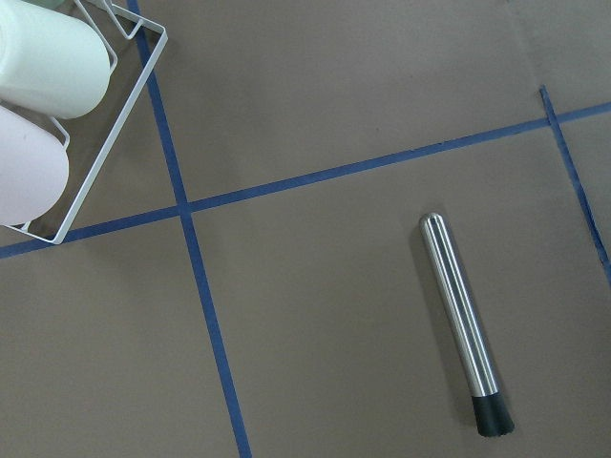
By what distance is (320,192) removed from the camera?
433mm

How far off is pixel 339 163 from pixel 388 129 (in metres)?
0.064

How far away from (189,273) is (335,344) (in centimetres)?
15.0

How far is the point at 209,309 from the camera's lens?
15.80 inches

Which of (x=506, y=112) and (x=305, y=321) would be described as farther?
(x=506, y=112)

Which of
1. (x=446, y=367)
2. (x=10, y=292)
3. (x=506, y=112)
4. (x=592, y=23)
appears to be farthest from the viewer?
(x=592, y=23)

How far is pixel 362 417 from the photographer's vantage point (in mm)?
405

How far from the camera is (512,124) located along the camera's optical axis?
1.551 feet

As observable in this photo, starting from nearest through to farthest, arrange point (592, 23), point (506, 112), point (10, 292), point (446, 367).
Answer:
point (10, 292) < point (446, 367) < point (506, 112) < point (592, 23)

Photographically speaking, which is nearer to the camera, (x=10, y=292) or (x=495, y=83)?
(x=10, y=292)

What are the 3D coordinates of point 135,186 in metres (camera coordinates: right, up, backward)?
(-0.157, 0.042, -0.409)

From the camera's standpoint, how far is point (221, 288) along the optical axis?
0.406 m

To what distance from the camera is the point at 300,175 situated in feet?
1.419

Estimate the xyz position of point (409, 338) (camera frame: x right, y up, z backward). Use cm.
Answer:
(9.8, -10.2, -42.3)

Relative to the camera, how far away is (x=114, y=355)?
0.384 meters

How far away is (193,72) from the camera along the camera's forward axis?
433 mm

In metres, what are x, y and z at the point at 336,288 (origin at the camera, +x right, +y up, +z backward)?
(0.029, -0.054, -0.420)

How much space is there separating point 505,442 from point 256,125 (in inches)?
15.20

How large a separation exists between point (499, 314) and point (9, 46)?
1.471 feet

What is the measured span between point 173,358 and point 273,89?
10.71 inches

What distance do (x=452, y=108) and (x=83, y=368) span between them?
43.3cm

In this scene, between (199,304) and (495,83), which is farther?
(495,83)

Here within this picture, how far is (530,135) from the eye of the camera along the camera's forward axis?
47.4 cm
